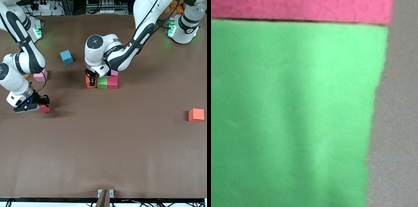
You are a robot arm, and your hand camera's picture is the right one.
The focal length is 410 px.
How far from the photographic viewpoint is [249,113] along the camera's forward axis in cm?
11.1

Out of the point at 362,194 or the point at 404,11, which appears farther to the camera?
the point at 404,11

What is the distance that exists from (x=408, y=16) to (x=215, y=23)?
9.1 centimetres

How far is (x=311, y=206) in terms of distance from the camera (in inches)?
4.68

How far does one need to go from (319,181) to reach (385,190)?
75mm

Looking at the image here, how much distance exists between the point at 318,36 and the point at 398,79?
0.074 m

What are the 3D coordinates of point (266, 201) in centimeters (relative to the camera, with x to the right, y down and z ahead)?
(-1.4, 2.8, 11.7)

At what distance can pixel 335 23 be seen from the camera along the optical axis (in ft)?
0.361

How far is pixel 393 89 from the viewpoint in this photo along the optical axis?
17.6 cm

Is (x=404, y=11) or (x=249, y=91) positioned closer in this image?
(x=249, y=91)

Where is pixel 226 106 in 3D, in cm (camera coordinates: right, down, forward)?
(-2.4, 0.1, 11.0)

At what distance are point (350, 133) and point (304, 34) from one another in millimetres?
30

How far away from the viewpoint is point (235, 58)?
4.23 inches

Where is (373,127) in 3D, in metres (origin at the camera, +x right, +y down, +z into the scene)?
(0.025, 0.011, 0.178)

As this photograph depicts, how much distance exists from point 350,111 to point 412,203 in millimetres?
90

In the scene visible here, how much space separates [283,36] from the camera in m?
0.108

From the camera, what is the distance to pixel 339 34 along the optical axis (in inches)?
4.34

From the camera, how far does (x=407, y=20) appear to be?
171mm

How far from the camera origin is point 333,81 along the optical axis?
0.112 meters

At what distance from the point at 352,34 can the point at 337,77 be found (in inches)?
0.46
